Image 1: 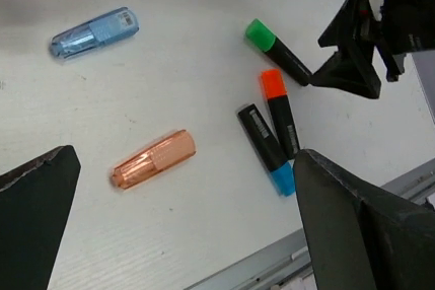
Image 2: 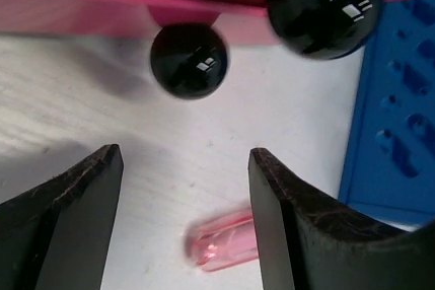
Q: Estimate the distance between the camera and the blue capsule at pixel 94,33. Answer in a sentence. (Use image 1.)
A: The blue capsule at pixel 94,33 has a depth from the camera of 347mm.
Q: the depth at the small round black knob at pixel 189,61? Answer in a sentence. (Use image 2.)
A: The small round black knob at pixel 189,61 has a depth from the camera of 139mm.
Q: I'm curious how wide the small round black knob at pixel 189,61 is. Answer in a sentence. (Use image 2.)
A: The real-world width of the small round black knob at pixel 189,61 is close to 28mm.
